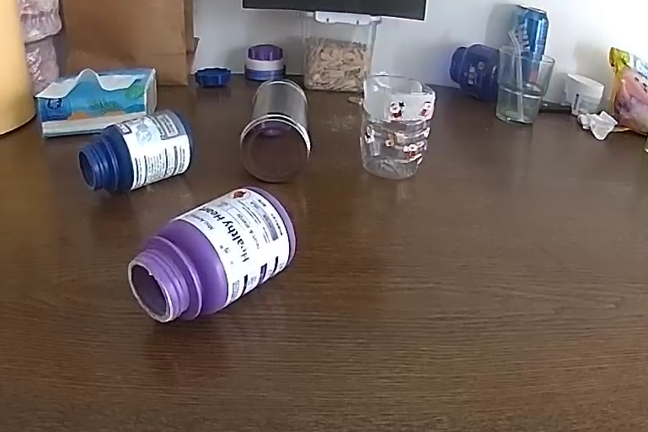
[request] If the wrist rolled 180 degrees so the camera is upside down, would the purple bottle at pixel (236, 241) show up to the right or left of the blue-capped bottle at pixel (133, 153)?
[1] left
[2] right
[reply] [1]
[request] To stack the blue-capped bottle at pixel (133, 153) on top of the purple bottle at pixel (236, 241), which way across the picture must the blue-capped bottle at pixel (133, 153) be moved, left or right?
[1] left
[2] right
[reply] [2]
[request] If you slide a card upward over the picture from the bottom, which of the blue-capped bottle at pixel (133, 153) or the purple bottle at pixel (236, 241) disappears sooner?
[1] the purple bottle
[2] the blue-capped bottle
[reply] [1]
